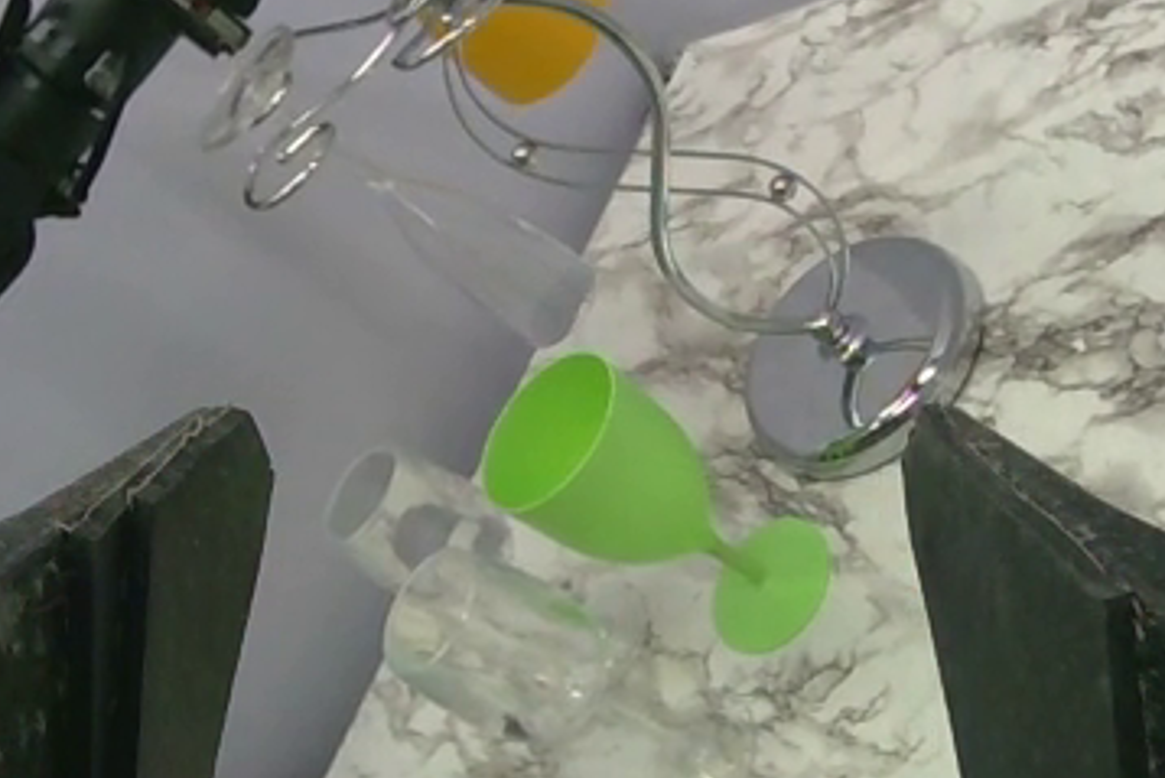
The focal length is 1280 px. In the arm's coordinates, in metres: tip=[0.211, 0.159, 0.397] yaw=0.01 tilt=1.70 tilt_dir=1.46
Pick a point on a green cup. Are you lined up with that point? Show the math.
Green cup: at (593, 463)
Going straight down, the gripper lands: below the image
Error right in the image ≈ -0.206 m
Error up in the image ≈ 0.266 m
Image right, in the arm's axes = (cos(yaw), sin(yaw)) = (cos(0.01), sin(0.01)) = (1.000, 0.010)
Image up, in the arm's axes = (-sin(yaw), cos(yaw)) = (-0.010, 1.000)
Move = error right × image right + error up × image up = -0.206 × (1.000, 0.010) + 0.266 × (-0.010, 1.000) = (-0.209, 0.264) m
Target = tip + move = (0.211, 0.159) + (-0.209, 0.264) = (0.002, 0.423) m
Length of the move = √((-0.209)² + 0.264²) = 0.337 m
Lined up (within 0.02 m)? 0.337 ≥ 0.02, so no
